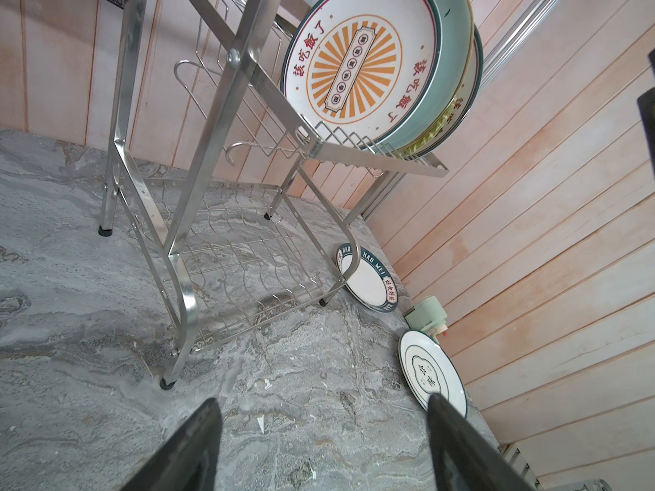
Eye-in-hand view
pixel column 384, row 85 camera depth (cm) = 30
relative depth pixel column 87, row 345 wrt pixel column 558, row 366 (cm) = -32
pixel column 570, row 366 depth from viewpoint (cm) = 61
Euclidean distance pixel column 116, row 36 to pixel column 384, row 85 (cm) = 42
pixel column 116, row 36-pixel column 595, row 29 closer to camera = pixel column 116, row 36
